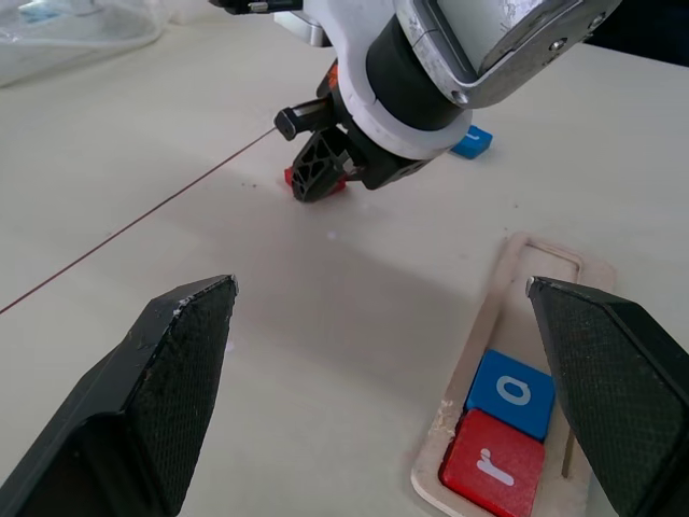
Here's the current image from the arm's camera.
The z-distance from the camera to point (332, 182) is 23.2 centimetres.
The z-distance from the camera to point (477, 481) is 15.1 centimetres.
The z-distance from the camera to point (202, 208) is 25.3 centimetres.
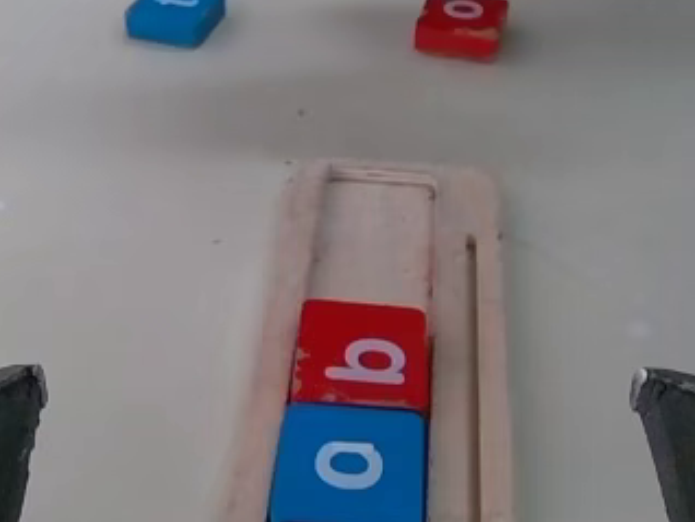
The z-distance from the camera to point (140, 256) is 23.9 centimetres.
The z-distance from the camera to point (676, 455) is 9.4 centimetres.
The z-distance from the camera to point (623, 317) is 23.2 centimetres.
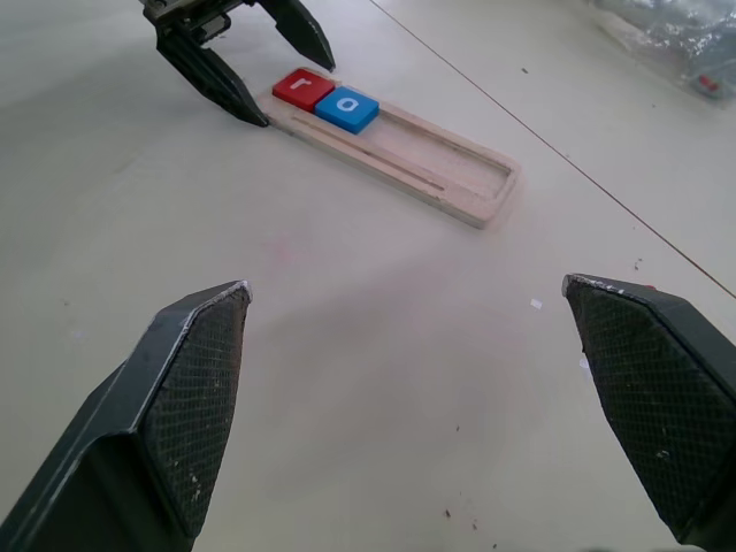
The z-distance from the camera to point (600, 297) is 8.8 centimetres.
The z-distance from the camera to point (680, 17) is 32.9 centimetres.
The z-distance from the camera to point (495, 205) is 25.1 centimetres.
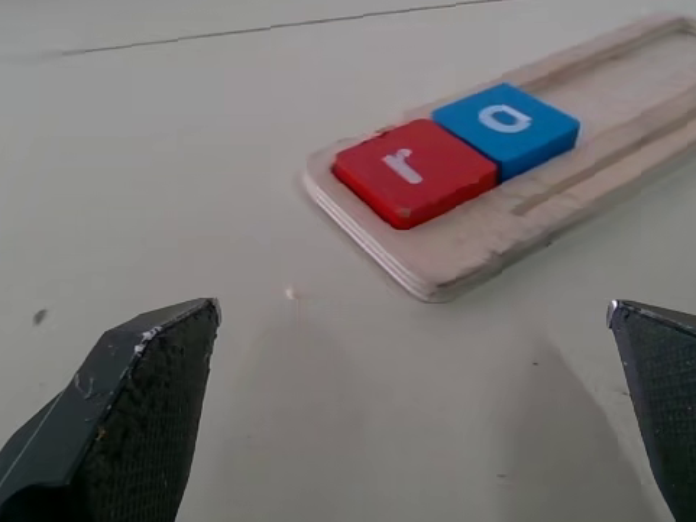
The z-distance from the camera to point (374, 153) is 14.9 centimetres.
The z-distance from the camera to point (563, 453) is 9.9 centimetres.
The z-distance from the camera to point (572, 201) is 14.3 centimetres.
